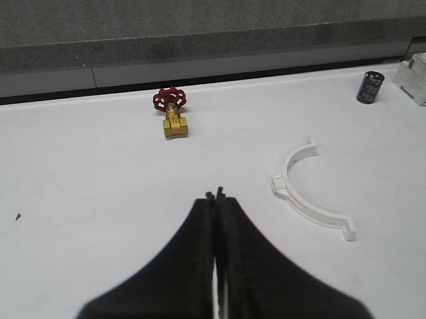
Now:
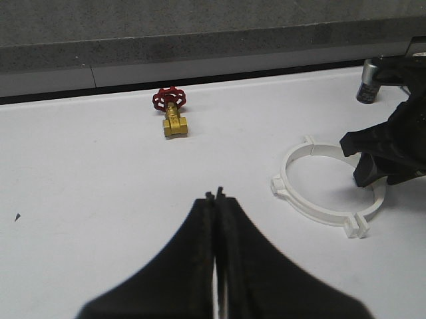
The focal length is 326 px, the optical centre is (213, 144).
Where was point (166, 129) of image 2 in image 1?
[166, 129]
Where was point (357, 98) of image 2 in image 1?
[357, 98]
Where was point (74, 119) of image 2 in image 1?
[74, 120]
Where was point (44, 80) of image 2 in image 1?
[44, 80]
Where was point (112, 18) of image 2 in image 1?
[112, 18]
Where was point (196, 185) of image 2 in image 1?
[196, 186]
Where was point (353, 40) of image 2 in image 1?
[354, 40]
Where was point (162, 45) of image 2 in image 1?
[163, 45]
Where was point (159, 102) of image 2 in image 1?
[159, 102]
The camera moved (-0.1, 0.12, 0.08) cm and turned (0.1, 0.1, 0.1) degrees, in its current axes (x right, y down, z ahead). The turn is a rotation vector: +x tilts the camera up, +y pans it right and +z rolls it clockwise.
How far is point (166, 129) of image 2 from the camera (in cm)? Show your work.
In image 1: (166, 129)
Lens distortion: small
Corrected for the turn = (166, 129) rotated by (-0.1, -0.1, -0.1) degrees = (165, 130)
Shift in x = 165 - 166 = -1 px, too small to triangulate
Depth by eye: about 46.8 cm
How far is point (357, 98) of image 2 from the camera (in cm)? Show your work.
In image 1: (357, 98)
Lens distortion: small
Corrected for the turn = (357, 98) rotated by (-0.1, -0.1, -0.1) degrees = (356, 98)
Shift in x = 356 - 357 = -1 px, too small to triangulate
Depth by eye: about 55.5 cm
